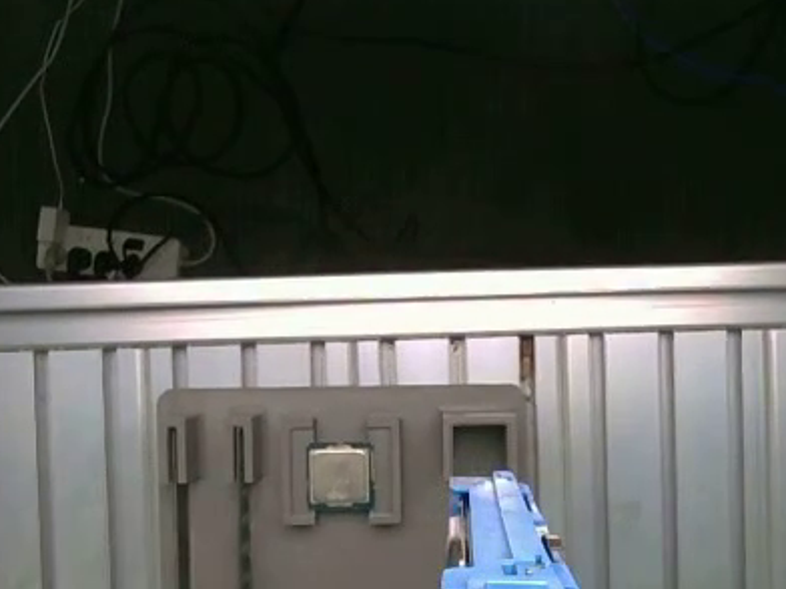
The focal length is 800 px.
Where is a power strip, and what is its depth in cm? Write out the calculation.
Pixel: (73, 251)
Edge pixels: (38, 239), (181, 258)
Apparent span = √((181 − 38)² + (258 − 239)²) = 144 px
Physical span ≈ 22.2 cm
Depth = focal length × physical span ÷ apparent span = 800 × 22.2 ÷ 144 = 123.3 cm
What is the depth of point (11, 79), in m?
1.272
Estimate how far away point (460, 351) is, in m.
0.453
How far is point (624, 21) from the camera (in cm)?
128.4
